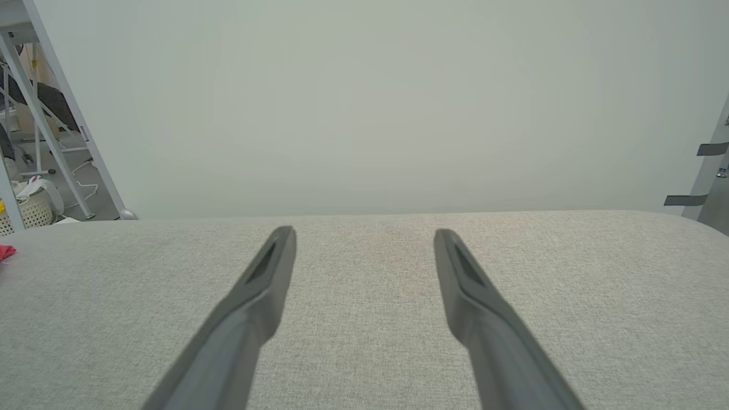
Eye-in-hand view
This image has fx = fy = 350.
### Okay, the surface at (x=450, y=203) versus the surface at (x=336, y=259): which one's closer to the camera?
surface at (x=336, y=259)

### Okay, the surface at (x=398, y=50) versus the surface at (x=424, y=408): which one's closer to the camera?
surface at (x=424, y=408)

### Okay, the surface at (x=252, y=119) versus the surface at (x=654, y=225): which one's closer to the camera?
surface at (x=654, y=225)

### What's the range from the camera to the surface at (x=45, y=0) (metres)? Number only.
0.569

